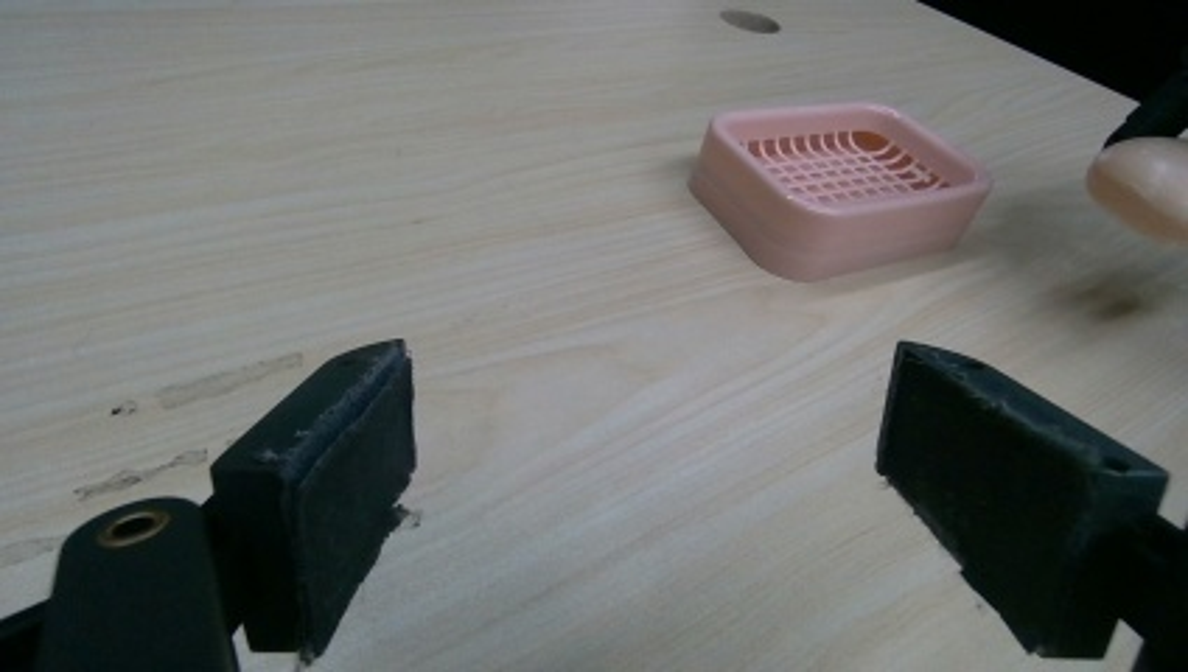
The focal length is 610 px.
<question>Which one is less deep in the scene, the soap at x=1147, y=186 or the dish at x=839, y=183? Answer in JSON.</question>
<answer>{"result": "soap"}</answer>
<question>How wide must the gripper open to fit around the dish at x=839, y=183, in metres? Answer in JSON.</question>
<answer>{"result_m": 0.129}</answer>
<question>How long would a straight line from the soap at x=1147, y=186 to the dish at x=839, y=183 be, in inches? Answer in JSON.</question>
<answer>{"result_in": 4.4}</answer>
